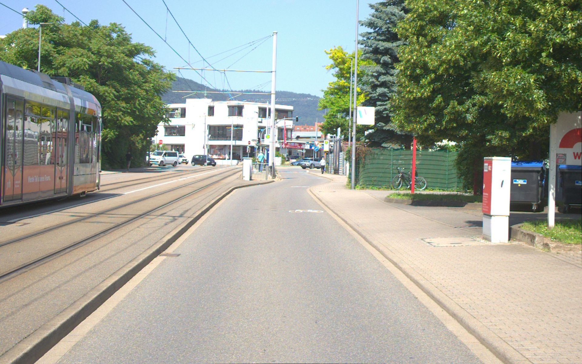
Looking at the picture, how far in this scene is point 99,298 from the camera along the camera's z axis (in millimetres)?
10356

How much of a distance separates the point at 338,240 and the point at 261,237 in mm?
1571

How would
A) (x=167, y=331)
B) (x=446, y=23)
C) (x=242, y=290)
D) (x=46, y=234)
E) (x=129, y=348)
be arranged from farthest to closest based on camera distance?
(x=446, y=23), (x=46, y=234), (x=242, y=290), (x=167, y=331), (x=129, y=348)

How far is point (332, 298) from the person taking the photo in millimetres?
11389

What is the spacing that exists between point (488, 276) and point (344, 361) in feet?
18.9

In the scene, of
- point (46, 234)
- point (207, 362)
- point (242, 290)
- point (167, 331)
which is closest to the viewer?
point (207, 362)

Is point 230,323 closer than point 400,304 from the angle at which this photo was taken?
Yes

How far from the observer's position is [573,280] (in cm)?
1290

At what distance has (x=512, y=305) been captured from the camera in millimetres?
10674

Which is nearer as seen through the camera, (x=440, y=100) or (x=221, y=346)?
(x=221, y=346)

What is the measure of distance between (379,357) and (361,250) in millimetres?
9126

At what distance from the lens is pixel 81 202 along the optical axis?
90.8ft

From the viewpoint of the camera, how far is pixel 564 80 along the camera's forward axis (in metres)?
18.5

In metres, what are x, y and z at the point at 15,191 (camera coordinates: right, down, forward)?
(-5.67, 0.26, 21.54)

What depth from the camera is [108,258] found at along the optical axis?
13914 millimetres

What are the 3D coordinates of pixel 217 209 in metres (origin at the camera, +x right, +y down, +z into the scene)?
(-2.02, 0.89, 29.43)

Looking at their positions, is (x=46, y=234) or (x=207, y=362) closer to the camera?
(x=207, y=362)

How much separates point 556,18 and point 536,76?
3.33 feet

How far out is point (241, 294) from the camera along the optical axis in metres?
11.7

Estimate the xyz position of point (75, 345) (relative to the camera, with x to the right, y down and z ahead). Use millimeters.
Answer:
(-1725, 1339, 8370)

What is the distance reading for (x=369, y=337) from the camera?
9018 mm

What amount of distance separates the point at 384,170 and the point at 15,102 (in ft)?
91.2

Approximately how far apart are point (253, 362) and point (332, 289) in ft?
14.6
